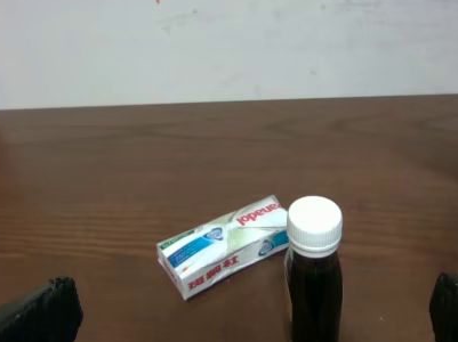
Q: with the white cap at (315, 214) as reference, is the bottle up or down in the image
(A) up
(B) down
A: B
Q: Hey, can you tell me if the white cap at (315, 214) is wider than 4 centimetres?
(A) No
(B) Yes
A: A
Q: So to get the white toothpaste box at (209, 252) to the white cap at (315, 214), are we moving it closer to the camera or farther from the camera?
(A) closer
(B) farther
A: A
Q: quick one: does the white toothpaste box at (209, 252) move right or left to get to the white cap at (315, 214)?
(A) right
(B) left
A: A
Q: With respect to the white toothpaste box at (209, 252), is the bottle on the right or the left as seen in the photo?
(A) right
(B) left
A: A
